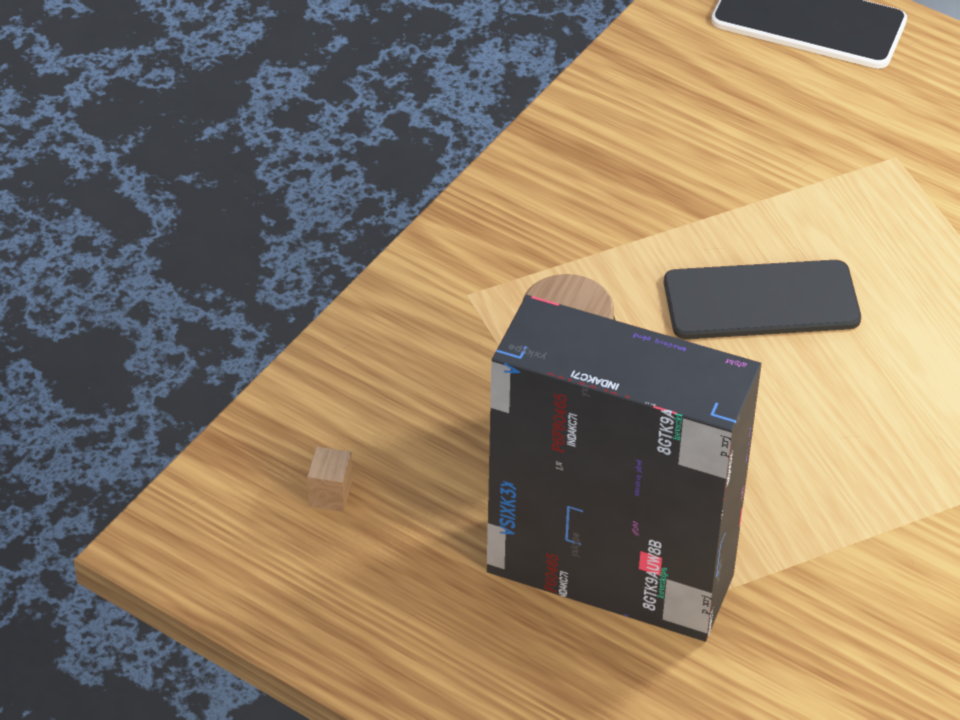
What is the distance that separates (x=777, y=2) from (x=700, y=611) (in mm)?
659

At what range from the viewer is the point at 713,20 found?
2.23 meters

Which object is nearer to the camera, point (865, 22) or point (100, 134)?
point (865, 22)

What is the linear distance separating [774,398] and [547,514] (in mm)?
259

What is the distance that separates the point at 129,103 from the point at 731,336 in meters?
1.29

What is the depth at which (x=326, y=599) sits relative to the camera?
71.99 inches

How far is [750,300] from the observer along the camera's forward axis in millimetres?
2011

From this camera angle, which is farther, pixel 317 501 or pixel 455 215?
pixel 455 215

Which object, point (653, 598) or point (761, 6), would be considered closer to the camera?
point (653, 598)

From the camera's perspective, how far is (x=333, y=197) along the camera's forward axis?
3007 millimetres

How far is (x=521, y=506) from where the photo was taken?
1779mm

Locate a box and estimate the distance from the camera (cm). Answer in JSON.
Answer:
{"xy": [618, 465], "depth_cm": 171.2}

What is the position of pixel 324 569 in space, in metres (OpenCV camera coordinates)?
(-0.106, 0.143, 1.846)

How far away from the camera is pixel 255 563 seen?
1.85 metres

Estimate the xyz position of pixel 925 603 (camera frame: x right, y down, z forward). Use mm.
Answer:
(302, 165, 1832)

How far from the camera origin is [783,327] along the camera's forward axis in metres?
1.99

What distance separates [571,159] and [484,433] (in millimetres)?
294

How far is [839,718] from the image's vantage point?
69.59 inches
